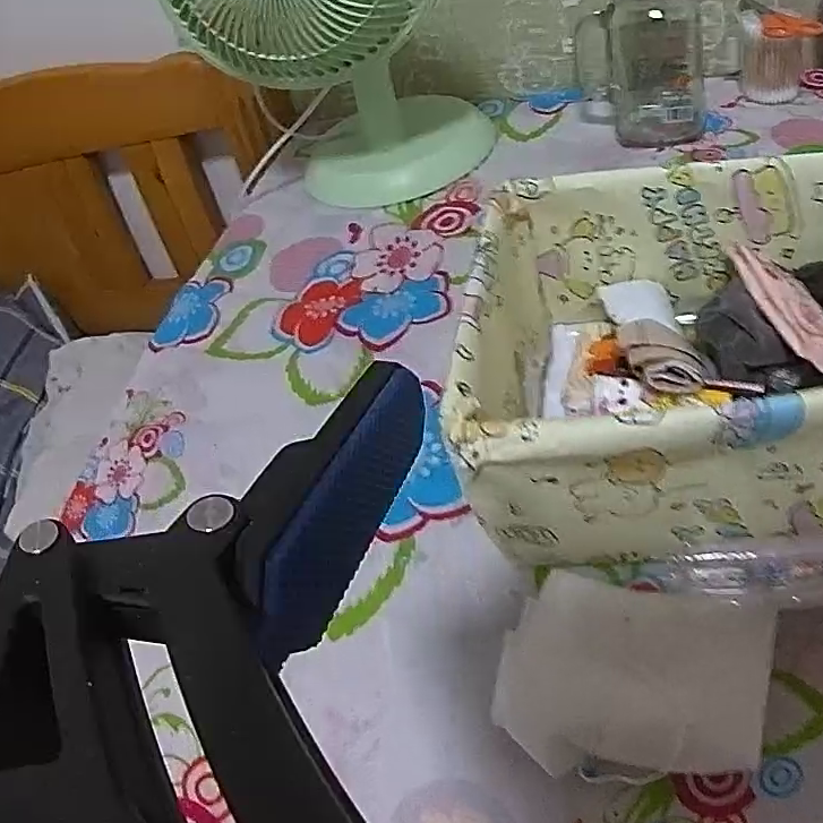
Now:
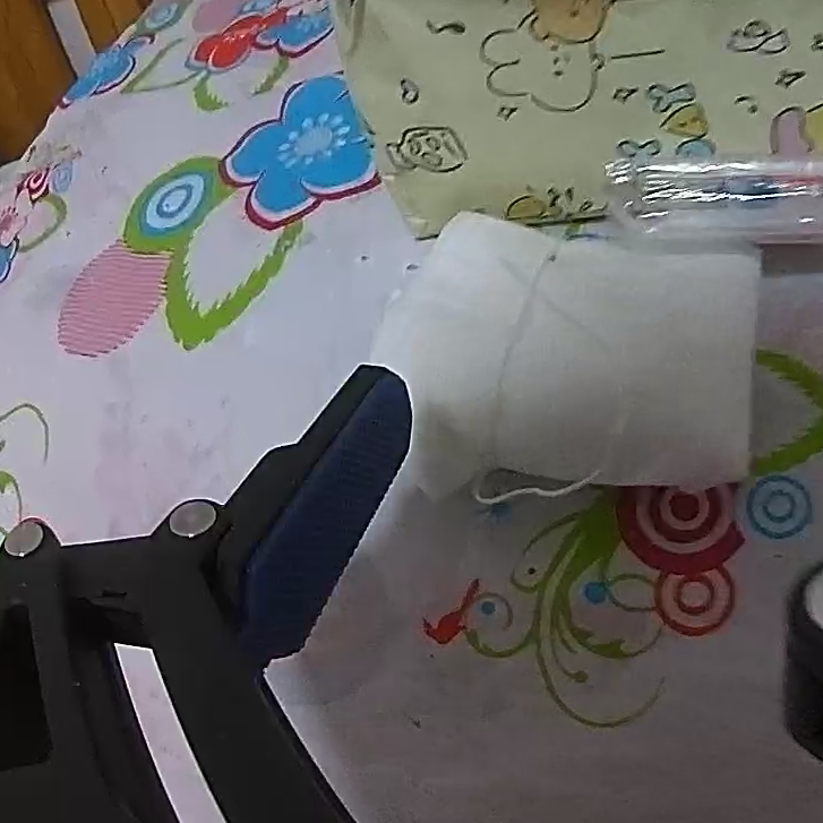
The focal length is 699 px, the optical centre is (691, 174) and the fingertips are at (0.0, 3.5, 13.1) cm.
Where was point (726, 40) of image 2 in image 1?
[755, 474]
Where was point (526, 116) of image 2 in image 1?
[603, 520]
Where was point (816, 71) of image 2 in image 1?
out of view
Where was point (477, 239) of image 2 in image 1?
[570, 603]
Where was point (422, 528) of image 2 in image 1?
[545, 791]
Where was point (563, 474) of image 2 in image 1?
[638, 765]
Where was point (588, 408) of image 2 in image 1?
[657, 730]
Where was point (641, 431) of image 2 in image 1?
[692, 745]
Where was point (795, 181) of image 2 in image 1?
[804, 563]
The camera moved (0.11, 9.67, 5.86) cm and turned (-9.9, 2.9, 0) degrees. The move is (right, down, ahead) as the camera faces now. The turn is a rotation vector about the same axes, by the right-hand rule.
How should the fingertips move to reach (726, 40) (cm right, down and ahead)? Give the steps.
Same point in image 1: (755, 474)
Lens distortion: too large to triangulate
Estimated depth ≈ 17.6 cm
Right of the camera = (x - centre x) × depth / focal length = (726 - 691) × 17.6 / 699 = 0.9 cm
Down from the camera = (y - centre y) × depth / focal length = (40 - 174) × 17.6 / 699 = -3.4 cm
Offset = (right, down, depth) - fingertips = (0.9, -3.4, 17.6) - (0.0, 3.5, 13.1) = (0.9, -6.9, 4.5) cm
Between the fingers? no
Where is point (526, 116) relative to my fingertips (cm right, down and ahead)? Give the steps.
Same point in image 1: (603, 520)
Lens distortion: too large to triangulate
Estimated depth ≈ 17.8 cm
Right of the camera = (x - centre x) × depth / focal length = (526 - 691) × 17.8 / 699 = -4.2 cm
Down from the camera = (y - centre y) × depth / focal length = (116 - 174) × 17.8 / 699 = -1.5 cm
Offset = (right, down, depth) - fingertips = (-4.2, -1.5, 17.8) - (0.0, 3.5, 13.1) = (-4.2, -5.0, 4.7) cm
Between the fingers? no
